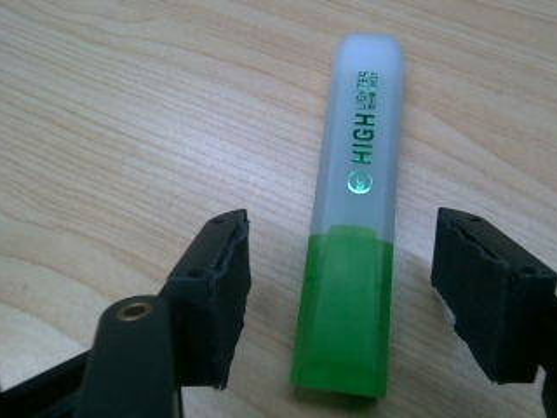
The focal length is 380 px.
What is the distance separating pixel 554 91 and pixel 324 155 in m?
0.095

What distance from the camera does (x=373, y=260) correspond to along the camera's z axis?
0.100m

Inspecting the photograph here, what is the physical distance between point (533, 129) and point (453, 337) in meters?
0.081

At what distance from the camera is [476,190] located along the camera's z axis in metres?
0.121

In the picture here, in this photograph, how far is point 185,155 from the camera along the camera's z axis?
0.139m

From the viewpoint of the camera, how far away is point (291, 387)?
103 mm

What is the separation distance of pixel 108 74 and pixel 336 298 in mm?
131

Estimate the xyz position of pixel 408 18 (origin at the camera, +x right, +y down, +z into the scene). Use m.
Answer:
(0.055, -0.081, 0.156)

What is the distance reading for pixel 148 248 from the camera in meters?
0.125

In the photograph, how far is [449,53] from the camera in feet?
0.480

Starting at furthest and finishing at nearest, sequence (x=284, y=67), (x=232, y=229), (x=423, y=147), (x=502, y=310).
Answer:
(x=284, y=67), (x=423, y=147), (x=232, y=229), (x=502, y=310)

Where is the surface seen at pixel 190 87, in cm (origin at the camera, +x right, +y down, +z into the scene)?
(-3.4, -4.8, 15.2)

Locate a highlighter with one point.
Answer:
[359, 216]

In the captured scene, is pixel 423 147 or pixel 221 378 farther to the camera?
pixel 423 147

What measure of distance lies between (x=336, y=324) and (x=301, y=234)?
0.035 metres

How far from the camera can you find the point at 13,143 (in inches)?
5.88

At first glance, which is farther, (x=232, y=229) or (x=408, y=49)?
(x=408, y=49)

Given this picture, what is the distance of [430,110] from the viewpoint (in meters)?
0.136
